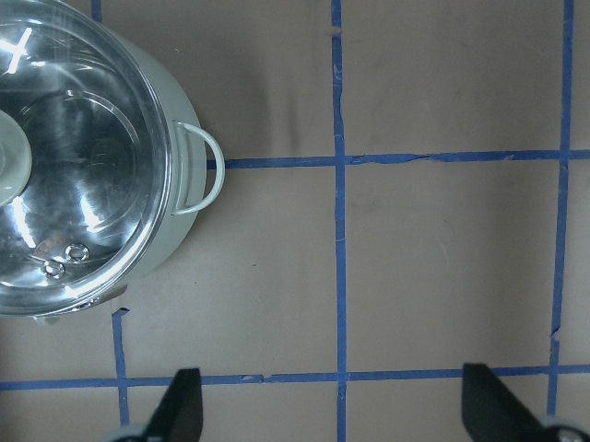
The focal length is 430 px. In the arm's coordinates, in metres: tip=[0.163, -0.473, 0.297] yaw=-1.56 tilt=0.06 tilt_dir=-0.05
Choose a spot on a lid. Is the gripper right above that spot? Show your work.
Lid: at (84, 156)
Going straight down, the gripper lands at: (308, 259)
Offset right in the image ≈ -0.214 m
Offset up in the image ≈ 0.112 m
Image right, in the arm's axes = (cos(yaw), sin(yaw)) = (cos(-1.56), sin(-1.56)) = (0.011, -1.000)
Image up, in the arm's axes = (-sin(yaw), cos(yaw)) = (1.000, 0.011)
Move = offset right × image right + offset up × image up = -0.214 × (0.011, -1.000) + 0.112 × (1.000, 0.011) = (0.110, 0.215) m
Target = tip + move = (0.163, -0.473) + (0.110, 0.215) = (0.273, -0.258) m
Distance to move = √(0.110² + 0.215²) = 0.242 m
Lined up (within 0.02 m)? 0.242 ≥ 0.02, so no
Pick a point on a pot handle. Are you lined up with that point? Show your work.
Pot handle: at (219, 169)
Going straight down, the gripper lands at: (308, 259)
Offset right in the image ≈ -0.070 m
Offset up in the image ≈ 0.090 m
Image right, in the arm's axes = (cos(yaw), sin(yaw)) = (cos(-1.56), sin(-1.56)) = (0.011, -1.000)
Image up, in the arm's axes = (-sin(yaw), cos(yaw)) = (1.000, 0.011)
Move = offset right × image right + offset up × image up = -0.070 × (0.011, -1.000) + 0.090 × (1.000, 0.011) = (0.089, 0.071) m
Target = tip + move = (0.163, -0.473) + (0.089, 0.071) = (0.252, -0.402) m
Distance to move = √(0.089² + 0.071²) = 0.114 m
Lined up (within 0.02 m)? 0.114 ≥ 0.02, so no
